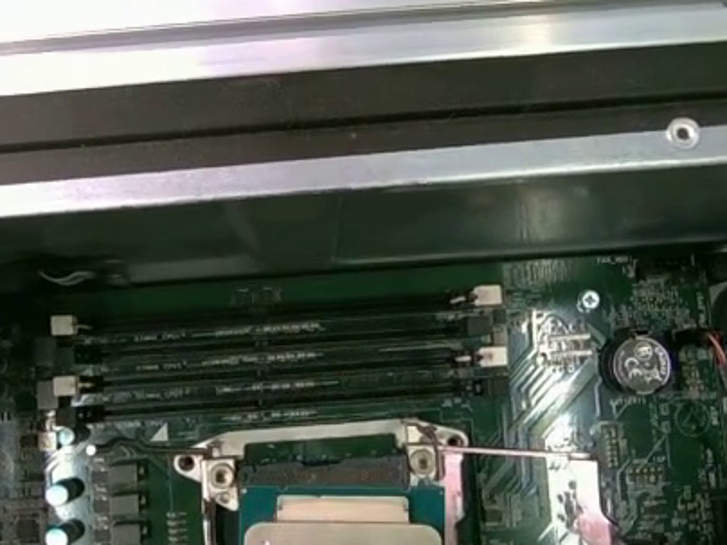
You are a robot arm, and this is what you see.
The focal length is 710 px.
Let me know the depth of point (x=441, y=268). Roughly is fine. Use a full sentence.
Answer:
In this image, the depth of point (x=441, y=268) is roughly 0.26 m.
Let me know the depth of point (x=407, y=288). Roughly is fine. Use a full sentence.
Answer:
In this image, the depth of point (x=407, y=288) is roughly 0.25 m.
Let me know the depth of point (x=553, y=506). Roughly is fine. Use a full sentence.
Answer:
In this image, the depth of point (x=553, y=506) is roughly 0.25 m.
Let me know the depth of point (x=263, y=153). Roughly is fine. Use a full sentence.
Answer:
In this image, the depth of point (x=263, y=153) is roughly 0.11 m.
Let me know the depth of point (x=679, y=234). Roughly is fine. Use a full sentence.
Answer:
In this image, the depth of point (x=679, y=234) is roughly 0.25 m.
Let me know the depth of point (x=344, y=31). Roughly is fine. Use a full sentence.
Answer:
In this image, the depth of point (x=344, y=31) is roughly 0.29 m.
